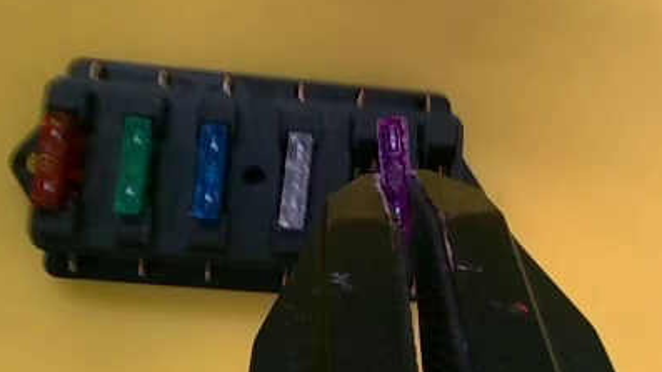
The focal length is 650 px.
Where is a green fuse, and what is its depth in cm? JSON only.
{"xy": [132, 179], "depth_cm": 12.6}
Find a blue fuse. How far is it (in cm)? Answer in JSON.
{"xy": [214, 139], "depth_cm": 12.9}
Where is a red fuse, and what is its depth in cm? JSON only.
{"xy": [55, 150], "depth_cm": 12.6}
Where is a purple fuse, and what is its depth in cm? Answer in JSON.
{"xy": [392, 130], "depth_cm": 10.7}
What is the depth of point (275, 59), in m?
0.154
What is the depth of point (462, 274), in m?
0.069
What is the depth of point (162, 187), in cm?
13.1
